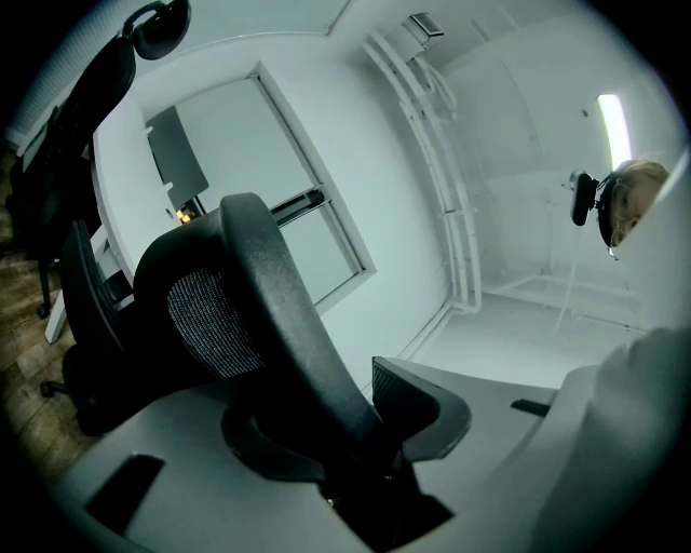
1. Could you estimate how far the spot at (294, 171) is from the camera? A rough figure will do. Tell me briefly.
The spot at (294, 171) sits about 4 feet away.
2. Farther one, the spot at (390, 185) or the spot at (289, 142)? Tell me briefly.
Probably the spot at (390, 185).
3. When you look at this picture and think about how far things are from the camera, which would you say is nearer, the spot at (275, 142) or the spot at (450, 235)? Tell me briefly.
The spot at (275, 142) sits closer.
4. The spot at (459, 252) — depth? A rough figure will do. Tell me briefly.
5 feet or so.
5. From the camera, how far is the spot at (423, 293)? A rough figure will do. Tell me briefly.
The depth is 6 feet.
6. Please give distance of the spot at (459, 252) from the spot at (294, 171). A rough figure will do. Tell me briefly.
Estimated: 6 feet.
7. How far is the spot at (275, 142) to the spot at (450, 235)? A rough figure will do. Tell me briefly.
Estimated: 6 feet.
